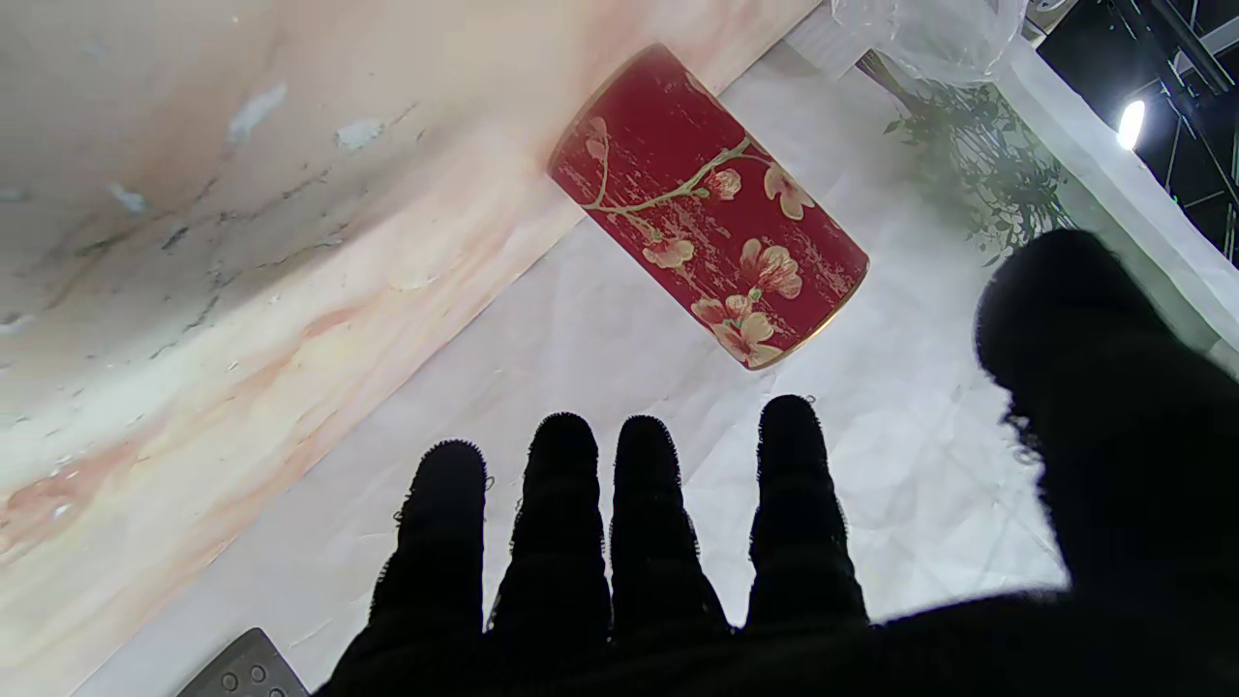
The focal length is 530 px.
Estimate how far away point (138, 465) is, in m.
0.188
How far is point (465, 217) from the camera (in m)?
0.264
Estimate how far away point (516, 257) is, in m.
0.431
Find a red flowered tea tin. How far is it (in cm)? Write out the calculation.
Pixel: (660, 163)
Edge pixels: (593, 97), (823, 327)
Apparent size = √((823 − 593)² + (327 − 97)²) = 325 px
True size ≈ 17.2 cm
Depth = focal length × true size ÷ apparent size = 530 × 17.2 ÷ 325 = 28.0 cm
